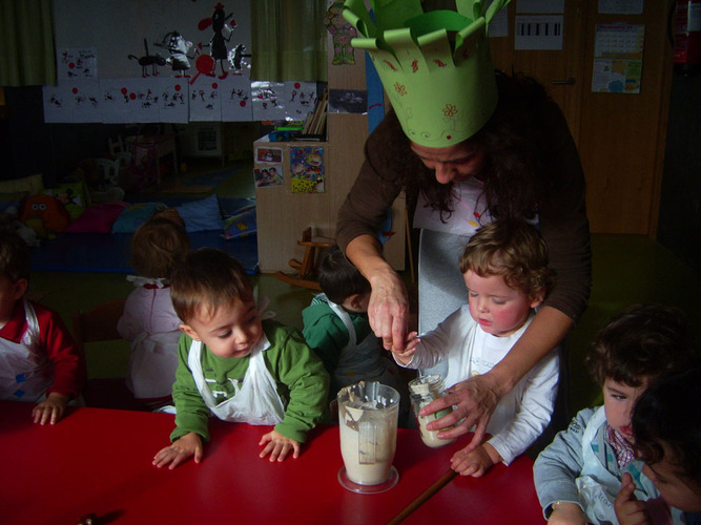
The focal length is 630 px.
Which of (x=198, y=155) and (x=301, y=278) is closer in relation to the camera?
(x=301, y=278)

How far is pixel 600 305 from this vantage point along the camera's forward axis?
12.2 ft

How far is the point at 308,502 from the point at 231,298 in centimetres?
46

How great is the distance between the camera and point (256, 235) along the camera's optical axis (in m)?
4.73

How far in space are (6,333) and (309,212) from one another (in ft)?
9.10

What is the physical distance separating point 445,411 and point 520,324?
422 mm

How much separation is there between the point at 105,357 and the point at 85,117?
9.32 feet

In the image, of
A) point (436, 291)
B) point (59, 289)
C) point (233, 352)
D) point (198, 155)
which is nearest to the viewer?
point (233, 352)

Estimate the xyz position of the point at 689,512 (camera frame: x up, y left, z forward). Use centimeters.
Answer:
(-37, -50, 93)

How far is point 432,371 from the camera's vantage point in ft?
5.28

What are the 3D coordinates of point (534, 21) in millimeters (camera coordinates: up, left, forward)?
(1817, -1386, 4762)

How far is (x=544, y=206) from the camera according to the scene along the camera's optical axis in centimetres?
133

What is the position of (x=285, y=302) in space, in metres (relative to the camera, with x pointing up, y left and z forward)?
(-0.24, 0.39, 3.77)

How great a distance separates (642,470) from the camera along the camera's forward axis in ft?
3.43

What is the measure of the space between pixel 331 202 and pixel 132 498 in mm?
3267

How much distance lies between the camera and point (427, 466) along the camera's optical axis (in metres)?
1.08

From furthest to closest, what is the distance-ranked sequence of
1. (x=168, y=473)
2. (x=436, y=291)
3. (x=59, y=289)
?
(x=59, y=289) > (x=436, y=291) > (x=168, y=473)

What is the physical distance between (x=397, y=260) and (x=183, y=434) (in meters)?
3.18

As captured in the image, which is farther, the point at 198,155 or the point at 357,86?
the point at 198,155

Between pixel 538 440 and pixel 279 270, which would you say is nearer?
pixel 538 440

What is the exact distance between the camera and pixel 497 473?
1069mm

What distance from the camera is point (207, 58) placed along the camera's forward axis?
16.0 feet

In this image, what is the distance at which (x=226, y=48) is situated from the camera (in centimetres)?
484
